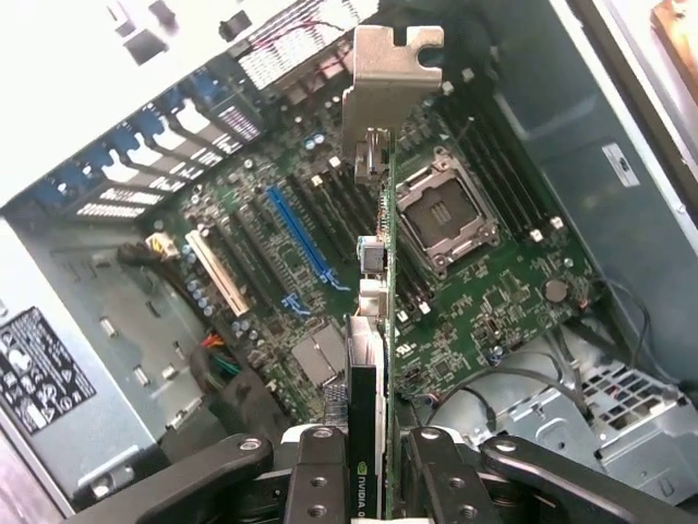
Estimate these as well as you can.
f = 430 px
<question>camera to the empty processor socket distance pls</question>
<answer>Roughly 382 mm</answer>
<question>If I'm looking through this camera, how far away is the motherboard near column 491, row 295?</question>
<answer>Roughly 388 mm</answer>
